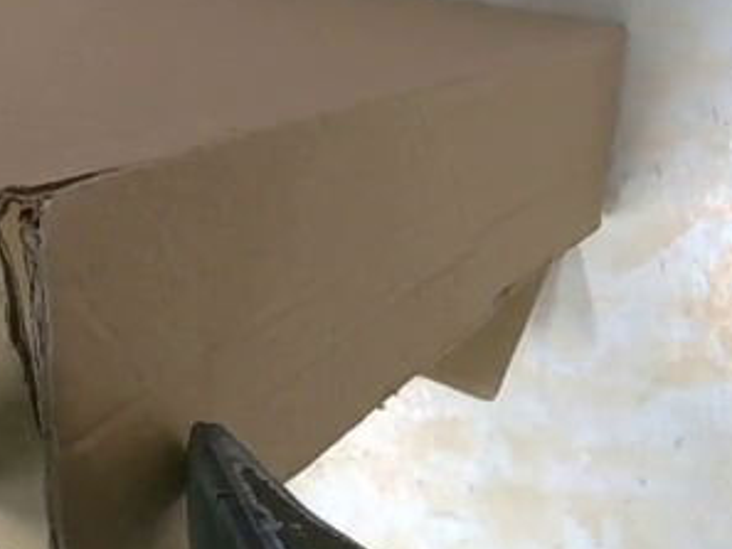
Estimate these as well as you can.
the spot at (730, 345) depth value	34.8cm
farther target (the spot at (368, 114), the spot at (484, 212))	the spot at (484, 212)
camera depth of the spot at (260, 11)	27.7cm
